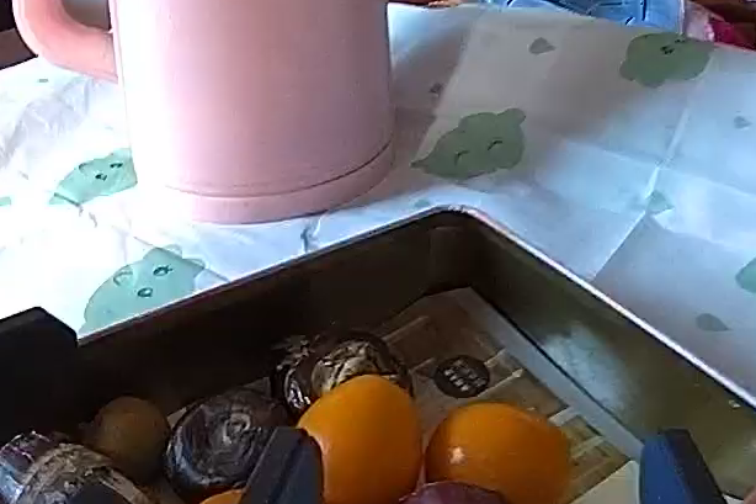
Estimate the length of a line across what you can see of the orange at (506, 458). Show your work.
Actual span ≈ 3.9 cm
Endpoints: (439, 425), (569, 489)
Apparent span = √((569 - 439)² + (489 - 425)²) = 145 px
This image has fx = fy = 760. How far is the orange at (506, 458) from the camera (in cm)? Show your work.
Distance = focal length × actual span / apparent span = 760 × 3.9 / 145 = 20.4 cm
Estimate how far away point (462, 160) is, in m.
0.386
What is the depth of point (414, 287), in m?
0.271
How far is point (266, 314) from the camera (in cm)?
23.2
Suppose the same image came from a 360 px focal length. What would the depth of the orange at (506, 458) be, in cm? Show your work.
Distance = focal length × actual span / apparent span = 360 × 3.9 / 145 = 9.7 cm
